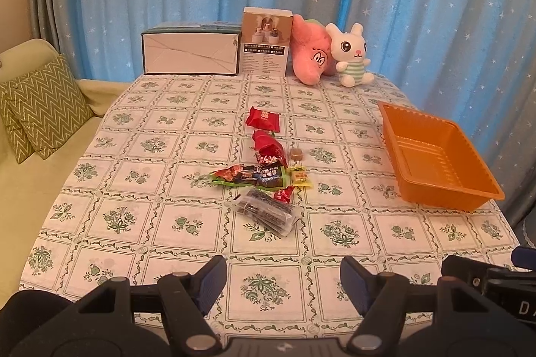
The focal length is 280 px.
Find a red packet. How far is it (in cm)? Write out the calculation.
Location: (263, 120)
Edge pixels: (248, 116), (279, 124)
Span in the image = sqrt((279 - 248)**2 + (124 - 116)**2) = 32 px
Real span ~ 6.3 cm
Depth = focal length * real span / span in the image = 280 * 6.3 / 32 = 55.1 cm
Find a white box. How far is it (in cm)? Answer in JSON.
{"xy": [191, 52], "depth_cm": 66.1}
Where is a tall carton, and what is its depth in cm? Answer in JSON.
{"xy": [267, 47], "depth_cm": 69.4}
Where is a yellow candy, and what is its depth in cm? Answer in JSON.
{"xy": [300, 177], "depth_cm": 43.3}
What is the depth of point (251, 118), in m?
0.522
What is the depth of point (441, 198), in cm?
41.4
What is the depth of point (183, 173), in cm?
42.2
